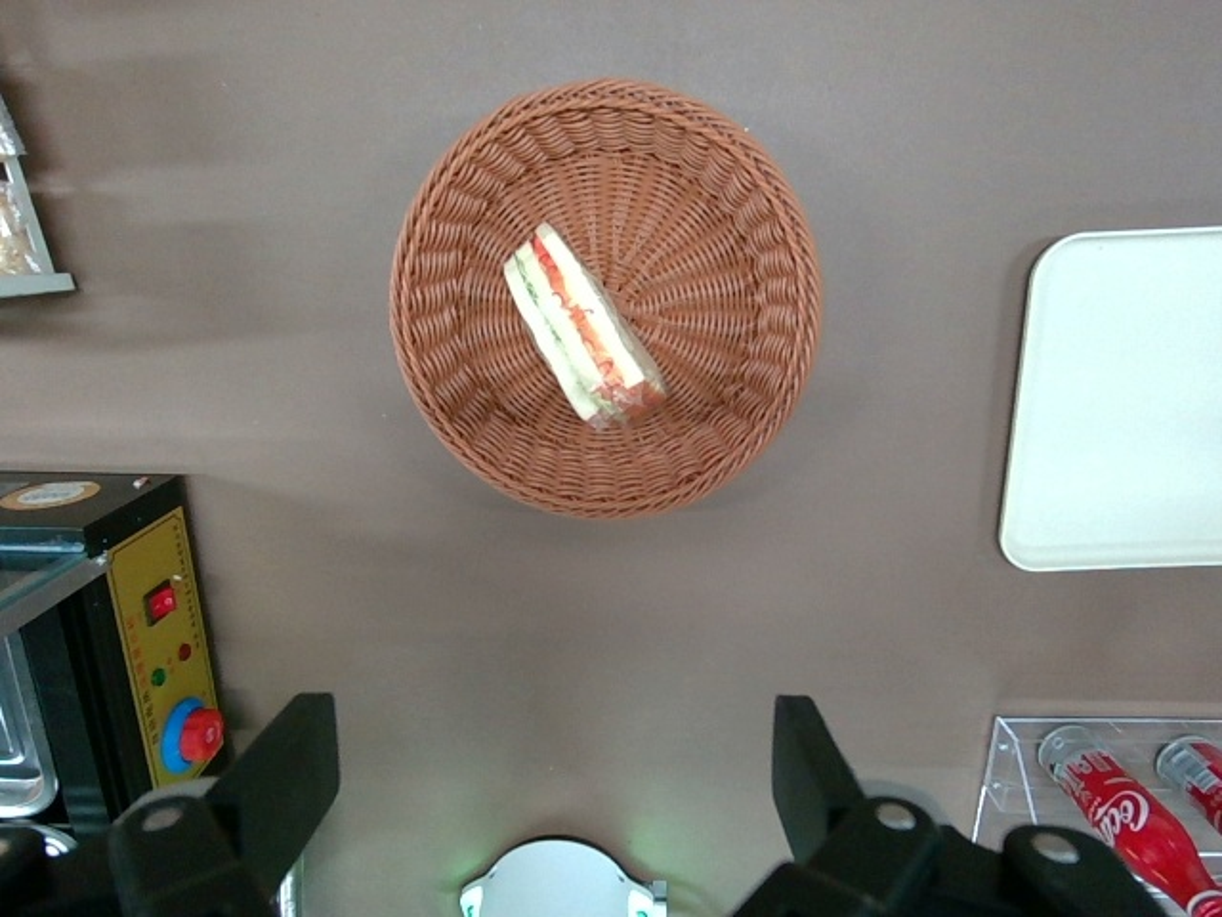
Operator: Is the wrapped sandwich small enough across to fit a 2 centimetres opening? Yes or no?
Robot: No.
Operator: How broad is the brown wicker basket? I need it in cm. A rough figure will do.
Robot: 29 centimetres.
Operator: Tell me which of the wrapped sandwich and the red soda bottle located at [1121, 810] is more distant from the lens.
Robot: The red soda bottle.
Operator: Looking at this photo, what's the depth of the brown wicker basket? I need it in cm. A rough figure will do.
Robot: 52 centimetres.
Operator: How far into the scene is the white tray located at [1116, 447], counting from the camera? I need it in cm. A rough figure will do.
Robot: 58 centimetres.
